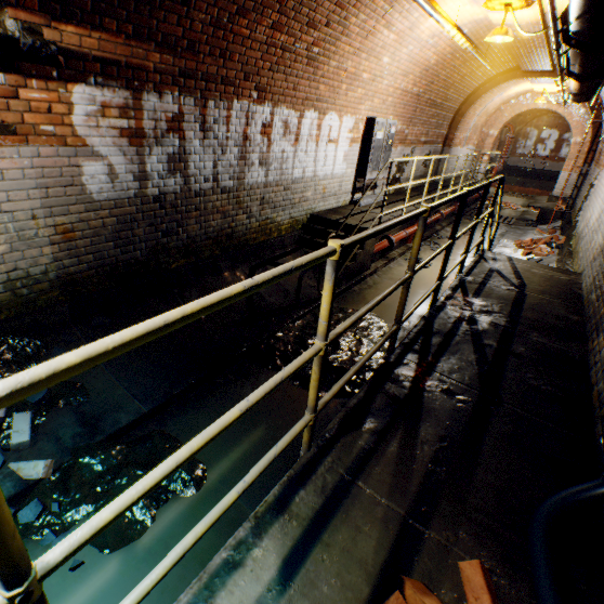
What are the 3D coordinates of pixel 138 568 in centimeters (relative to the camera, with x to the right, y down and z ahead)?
(-106, 171, 230)

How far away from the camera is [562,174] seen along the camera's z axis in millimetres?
16044

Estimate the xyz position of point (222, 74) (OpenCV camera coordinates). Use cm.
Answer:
(-99, -284, 414)

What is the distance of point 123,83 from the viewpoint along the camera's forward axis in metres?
3.33

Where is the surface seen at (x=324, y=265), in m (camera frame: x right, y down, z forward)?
(0.39, -0.67, 6.24)

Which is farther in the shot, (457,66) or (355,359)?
(457,66)

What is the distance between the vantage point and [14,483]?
2552 mm

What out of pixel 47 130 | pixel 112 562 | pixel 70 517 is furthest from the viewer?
pixel 47 130

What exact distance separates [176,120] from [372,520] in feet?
14.1

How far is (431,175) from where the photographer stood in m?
13.1

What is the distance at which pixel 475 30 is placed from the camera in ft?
23.4

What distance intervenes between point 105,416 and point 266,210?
13.1 feet

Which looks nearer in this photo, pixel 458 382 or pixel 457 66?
pixel 458 382

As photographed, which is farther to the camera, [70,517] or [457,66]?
[457,66]

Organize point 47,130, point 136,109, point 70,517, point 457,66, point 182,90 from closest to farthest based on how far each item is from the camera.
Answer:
point 70,517 → point 47,130 → point 136,109 → point 182,90 → point 457,66

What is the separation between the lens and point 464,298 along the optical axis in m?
4.12

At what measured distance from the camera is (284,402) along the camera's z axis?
12.2 feet

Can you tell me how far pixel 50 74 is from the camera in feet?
9.27

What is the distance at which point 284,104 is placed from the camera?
5257mm

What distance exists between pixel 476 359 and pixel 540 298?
2.03 meters

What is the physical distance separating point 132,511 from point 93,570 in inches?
14.1

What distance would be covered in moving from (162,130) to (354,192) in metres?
5.27

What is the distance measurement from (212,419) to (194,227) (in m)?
2.65
